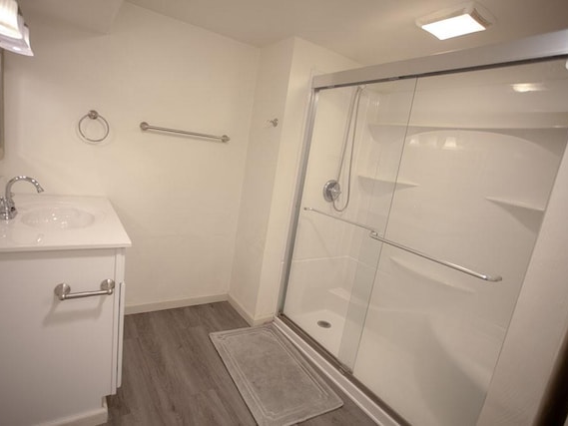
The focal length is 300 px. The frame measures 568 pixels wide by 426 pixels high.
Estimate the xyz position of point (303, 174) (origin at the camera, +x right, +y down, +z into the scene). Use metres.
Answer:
(0.15, -0.29, 2.23)

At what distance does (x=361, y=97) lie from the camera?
6.99 feet

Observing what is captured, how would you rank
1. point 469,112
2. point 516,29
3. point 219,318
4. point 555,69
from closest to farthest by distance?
point 555,69
point 516,29
point 469,112
point 219,318

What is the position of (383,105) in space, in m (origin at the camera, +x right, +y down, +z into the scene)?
(0.70, -0.76, 2.15)

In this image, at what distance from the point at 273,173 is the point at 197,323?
49.7 inches

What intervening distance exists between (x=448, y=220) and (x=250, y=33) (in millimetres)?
1862

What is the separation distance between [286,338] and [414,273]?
1056 millimetres

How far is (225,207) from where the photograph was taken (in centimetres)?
244

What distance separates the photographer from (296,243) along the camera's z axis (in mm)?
2351

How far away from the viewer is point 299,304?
7.98 feet

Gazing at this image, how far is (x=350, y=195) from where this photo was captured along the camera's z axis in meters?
2.34

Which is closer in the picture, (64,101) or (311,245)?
(64,101)

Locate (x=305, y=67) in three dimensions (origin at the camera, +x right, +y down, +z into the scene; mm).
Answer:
(148, -999, 2054)

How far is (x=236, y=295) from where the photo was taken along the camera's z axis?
253 centimetres

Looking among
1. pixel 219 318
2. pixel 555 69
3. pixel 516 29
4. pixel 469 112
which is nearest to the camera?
pixel 555 69

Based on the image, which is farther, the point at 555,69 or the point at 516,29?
the point at 516,29

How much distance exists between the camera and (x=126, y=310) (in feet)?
7.14

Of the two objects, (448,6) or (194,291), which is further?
(194,291)

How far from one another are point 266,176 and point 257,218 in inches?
13.4

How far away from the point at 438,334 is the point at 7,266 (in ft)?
7.56

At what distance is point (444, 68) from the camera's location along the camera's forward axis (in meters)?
1.47

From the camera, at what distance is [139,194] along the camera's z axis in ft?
6.73

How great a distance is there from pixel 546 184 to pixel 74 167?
2.67 m
